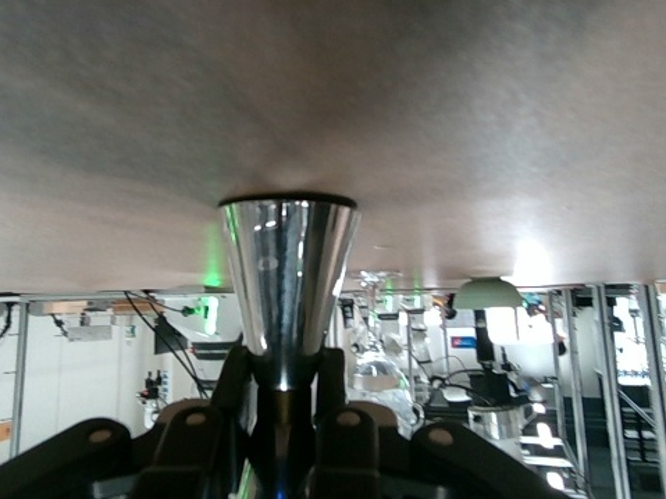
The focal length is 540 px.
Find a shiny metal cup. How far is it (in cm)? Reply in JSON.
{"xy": [288, 241], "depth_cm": 13.3}
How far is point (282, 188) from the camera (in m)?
0.13
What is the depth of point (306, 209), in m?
0.13
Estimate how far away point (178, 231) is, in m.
0.20
